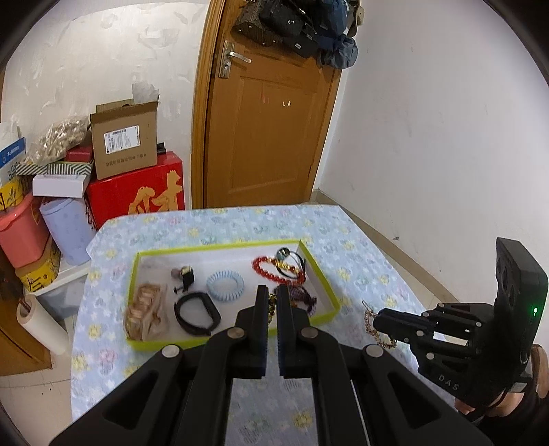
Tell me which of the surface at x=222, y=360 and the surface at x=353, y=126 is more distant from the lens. surface at x=353, y=126
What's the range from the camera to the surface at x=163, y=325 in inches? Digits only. 8.9
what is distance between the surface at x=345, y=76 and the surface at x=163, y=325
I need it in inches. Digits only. 62.8
